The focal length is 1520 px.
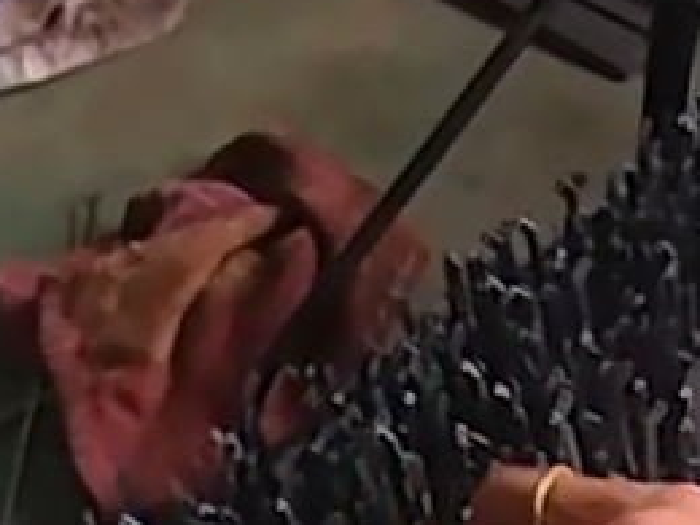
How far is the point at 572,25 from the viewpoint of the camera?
86.5 cm

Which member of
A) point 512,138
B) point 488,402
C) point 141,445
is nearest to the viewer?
point 488,402

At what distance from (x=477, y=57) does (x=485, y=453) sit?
0.44 meters

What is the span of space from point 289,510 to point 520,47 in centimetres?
44.7

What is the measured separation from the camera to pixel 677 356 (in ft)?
1.56

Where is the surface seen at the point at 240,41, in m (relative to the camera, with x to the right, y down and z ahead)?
(-0.067, -0.136, 0.930)

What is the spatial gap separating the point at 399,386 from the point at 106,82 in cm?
47.0

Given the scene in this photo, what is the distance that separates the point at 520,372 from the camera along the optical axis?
477 mm

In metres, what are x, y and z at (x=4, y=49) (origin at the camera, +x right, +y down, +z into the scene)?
(-0.207, -0.127, 0.908)

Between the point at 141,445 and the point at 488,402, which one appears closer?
the point at 488,402

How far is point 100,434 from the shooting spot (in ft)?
2.06

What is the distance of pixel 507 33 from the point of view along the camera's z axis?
87.3 centimetres

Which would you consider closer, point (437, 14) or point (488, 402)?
point (488, 402)

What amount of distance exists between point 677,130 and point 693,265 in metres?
0.08

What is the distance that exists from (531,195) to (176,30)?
0.28 metres

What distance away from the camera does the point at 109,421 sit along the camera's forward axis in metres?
0.63

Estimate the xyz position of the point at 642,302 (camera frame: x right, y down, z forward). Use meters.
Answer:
(0.095, 0.013, 0.492)

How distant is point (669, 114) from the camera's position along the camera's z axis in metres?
0.57

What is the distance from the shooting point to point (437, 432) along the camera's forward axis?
0.47 metres

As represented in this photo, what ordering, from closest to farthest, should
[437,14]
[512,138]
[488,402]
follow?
[488,402], [512,138], [437,14]

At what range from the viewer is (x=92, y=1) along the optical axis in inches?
38.26

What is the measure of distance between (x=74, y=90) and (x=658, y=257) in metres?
0.47
